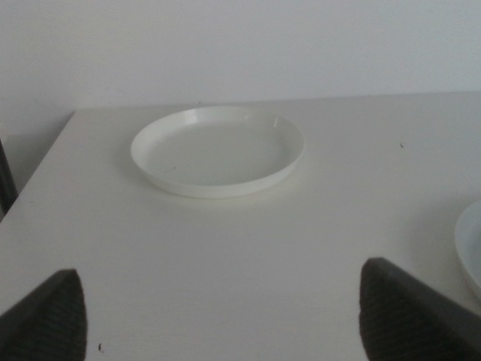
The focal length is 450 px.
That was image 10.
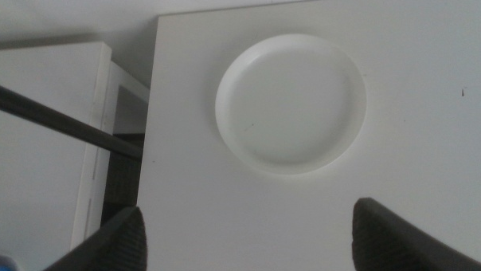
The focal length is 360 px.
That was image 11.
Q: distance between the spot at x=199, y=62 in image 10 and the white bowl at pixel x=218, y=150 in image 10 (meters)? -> 0.161 metres
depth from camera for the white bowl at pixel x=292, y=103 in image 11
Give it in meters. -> 0.460 metres
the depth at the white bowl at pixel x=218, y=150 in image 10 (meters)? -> 0.513 metres
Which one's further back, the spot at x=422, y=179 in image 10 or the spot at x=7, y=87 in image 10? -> the spot at x=7, y=87 in image 10
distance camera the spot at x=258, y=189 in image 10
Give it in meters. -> 0.437 metres
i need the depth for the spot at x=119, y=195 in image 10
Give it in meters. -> 0.437 metres
